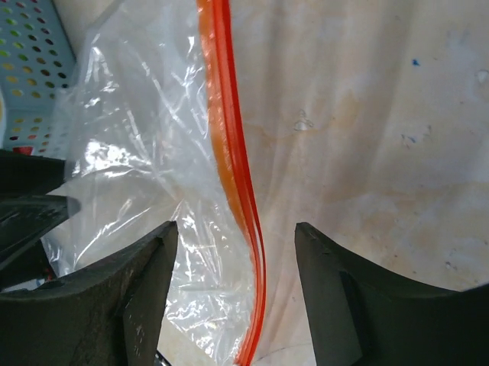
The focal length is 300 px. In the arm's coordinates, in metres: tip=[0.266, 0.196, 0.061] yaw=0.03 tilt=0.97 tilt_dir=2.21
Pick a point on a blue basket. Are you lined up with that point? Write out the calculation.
Blue basket: pixel (36, 55)
Spot straight below the gripper: (288, 210)
Gap right in the image ≈ -0.268 m
Gap up in the image ≈ 0.130 m
Image right, in the arm's axes = (cos(yaw), sin(yaw)) = (cos(0.03), sin(0.03)) = (1.000, 0.030)
Image up, in the arm's axes = (-sin(yaw), cos(yaw)) = (-0.030, 1.000)
Move = gap right * image right + gap up * image up = -0.268 * (1.000, 0.030) + 0.130 * (-0.030, 1.000) = (-0.272, 0.122) m
Target = tip + move = (0.266, 0.196) + (-0.272, 0.122) = (-0.006, 0.318) m
Length of the move = sqrt((-0.272)^2 + 0.122^2) = 0.298 m
Lined up (within 0.02 m)? 0.298 >= 0.02, so no
